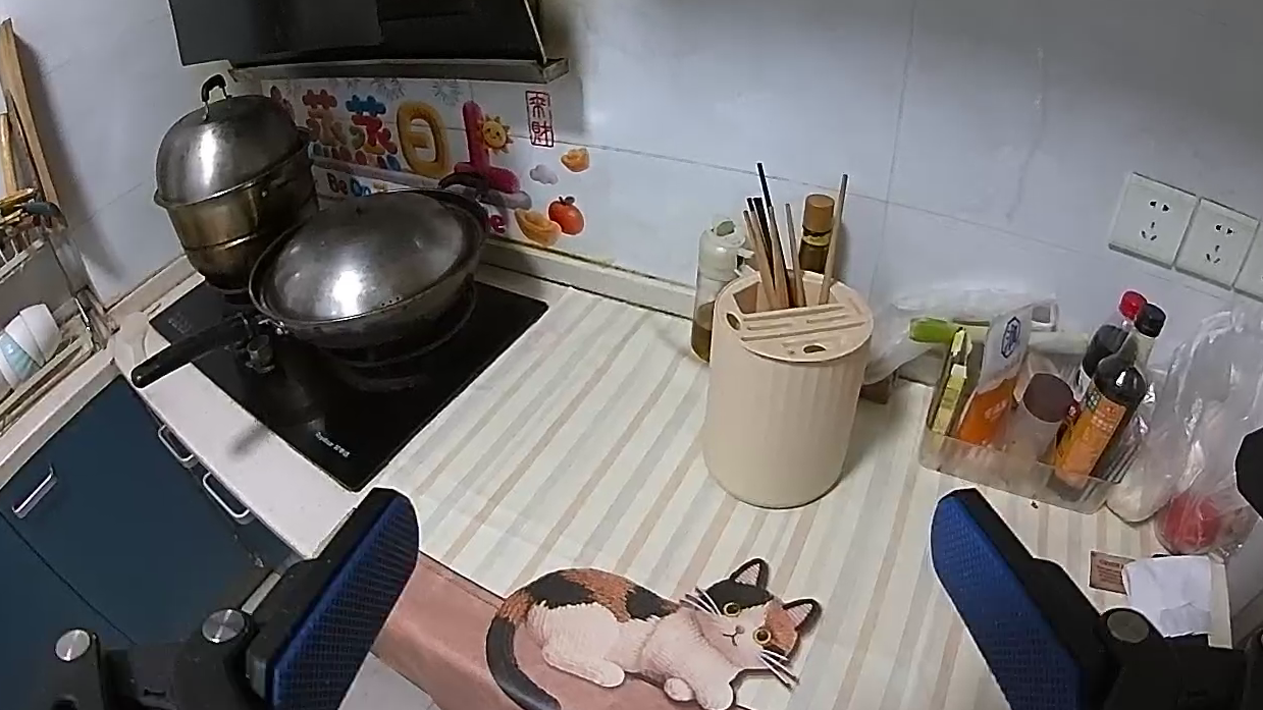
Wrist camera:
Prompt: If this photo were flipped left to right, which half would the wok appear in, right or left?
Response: right

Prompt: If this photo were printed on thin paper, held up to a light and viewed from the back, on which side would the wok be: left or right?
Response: right

